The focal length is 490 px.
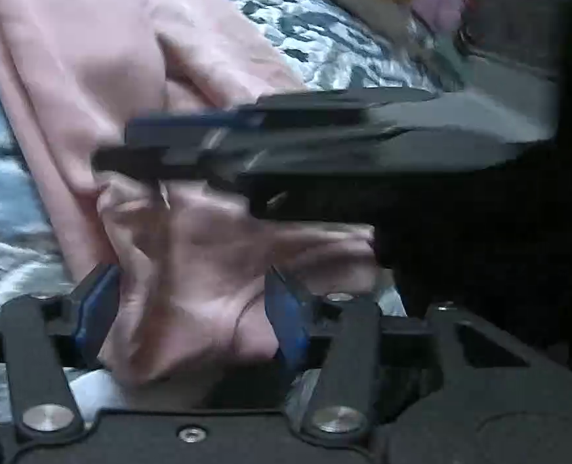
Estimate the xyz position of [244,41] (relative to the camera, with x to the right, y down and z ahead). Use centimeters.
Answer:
(-2.5, -12.6, 30.8)

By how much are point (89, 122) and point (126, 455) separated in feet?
0.502

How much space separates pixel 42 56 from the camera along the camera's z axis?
0.605ft

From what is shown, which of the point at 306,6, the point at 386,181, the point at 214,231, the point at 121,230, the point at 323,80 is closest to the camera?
the point at 386,181

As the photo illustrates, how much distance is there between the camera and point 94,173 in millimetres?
169

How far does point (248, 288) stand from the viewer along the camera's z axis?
0.203 meters

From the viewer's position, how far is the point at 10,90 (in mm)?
178

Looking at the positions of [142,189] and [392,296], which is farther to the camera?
[392,296]

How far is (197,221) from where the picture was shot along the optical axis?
203 millimetres

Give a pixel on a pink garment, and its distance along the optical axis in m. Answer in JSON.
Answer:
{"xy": [86, 41], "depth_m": 0.209}

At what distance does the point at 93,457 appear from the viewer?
55 millimetres

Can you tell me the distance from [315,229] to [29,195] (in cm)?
13.8

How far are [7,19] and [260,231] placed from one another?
15.7 centimetres

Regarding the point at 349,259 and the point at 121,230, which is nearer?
the point at 121,230

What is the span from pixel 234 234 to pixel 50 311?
0.120m

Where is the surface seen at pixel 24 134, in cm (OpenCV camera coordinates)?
(-10.3, -3.7, 17.1)

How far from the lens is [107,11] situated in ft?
0.773

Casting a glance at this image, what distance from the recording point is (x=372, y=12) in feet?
1.991
